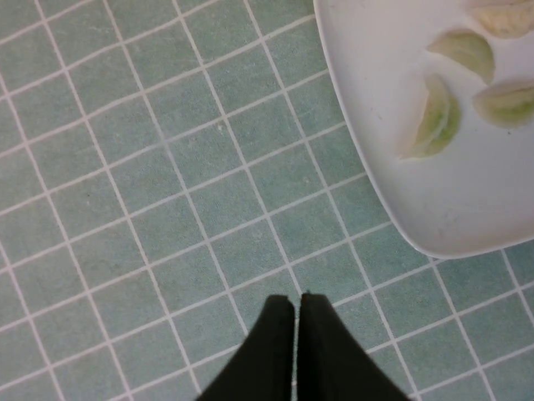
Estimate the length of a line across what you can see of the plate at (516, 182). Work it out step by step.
Physical size ≈ 16.3 cm
Edge pixels: (476, 23), (476, 254)
Apparent size = 254 - 23 = 231 px
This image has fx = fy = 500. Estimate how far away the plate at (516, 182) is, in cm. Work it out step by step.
Depth = focal length · physical size / apparent size = 500 · 16.3 / 231 = 35.3 cm
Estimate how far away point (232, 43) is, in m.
0.368
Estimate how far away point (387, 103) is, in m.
0.358
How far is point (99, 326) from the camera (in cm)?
36.5
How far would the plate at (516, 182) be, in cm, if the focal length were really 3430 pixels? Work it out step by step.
Depth = focal length · physical size / apparent size = 3430 · 16.3 / 231 = 242.0 cm
